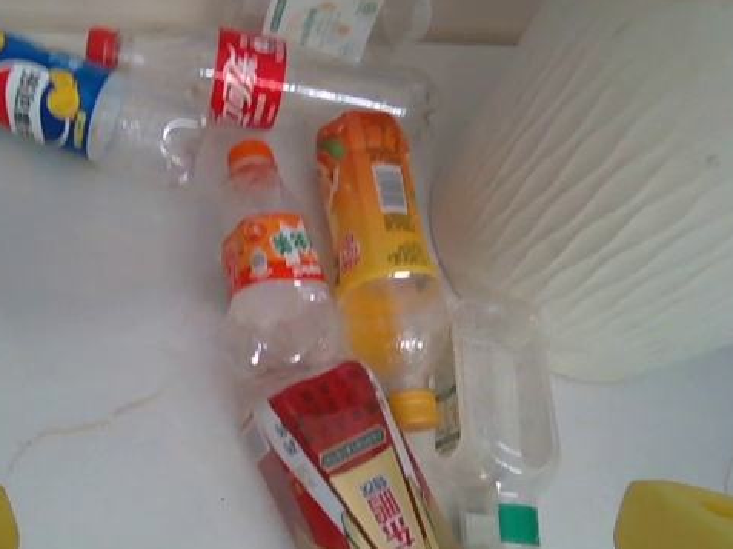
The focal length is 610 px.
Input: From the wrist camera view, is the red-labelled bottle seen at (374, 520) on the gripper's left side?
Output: No.
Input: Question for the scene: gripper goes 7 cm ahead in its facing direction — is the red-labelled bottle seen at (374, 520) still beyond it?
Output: Yes.
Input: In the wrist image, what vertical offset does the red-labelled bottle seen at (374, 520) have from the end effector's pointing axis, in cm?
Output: 13.6 cm down.
